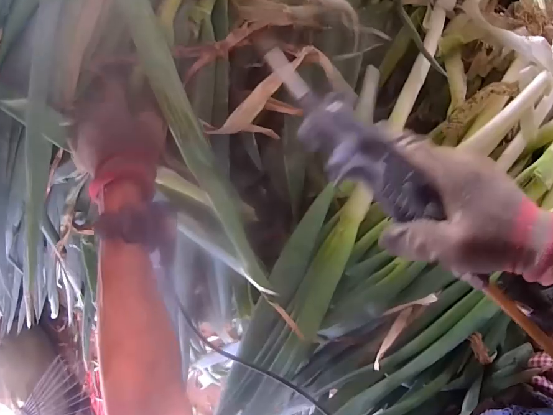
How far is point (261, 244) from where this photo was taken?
0.573m

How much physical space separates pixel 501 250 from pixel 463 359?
0.213m

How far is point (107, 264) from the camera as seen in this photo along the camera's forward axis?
30.8 centimetres

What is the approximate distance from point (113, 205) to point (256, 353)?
0.262 metres

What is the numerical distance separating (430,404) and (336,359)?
0.142m

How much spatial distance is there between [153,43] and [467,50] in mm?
509

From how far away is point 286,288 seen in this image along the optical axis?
459 millimetres

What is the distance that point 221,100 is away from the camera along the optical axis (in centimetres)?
44.5

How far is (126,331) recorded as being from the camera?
0.279m

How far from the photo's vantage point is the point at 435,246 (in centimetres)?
24.4

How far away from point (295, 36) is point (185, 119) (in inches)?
9.04

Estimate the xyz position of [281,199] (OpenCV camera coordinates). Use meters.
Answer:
(0.008, -0.012, 0.570)

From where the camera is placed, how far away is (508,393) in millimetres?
329

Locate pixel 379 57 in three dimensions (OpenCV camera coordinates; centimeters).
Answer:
(16.0, -22.9, 54.2)

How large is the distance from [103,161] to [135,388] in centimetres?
21.0

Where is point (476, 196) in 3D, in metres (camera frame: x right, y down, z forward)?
(0.136, -0.006, 0.234)

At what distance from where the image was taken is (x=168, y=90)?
386 mm

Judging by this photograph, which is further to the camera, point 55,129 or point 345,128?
point 55,129

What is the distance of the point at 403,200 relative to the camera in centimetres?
27.7
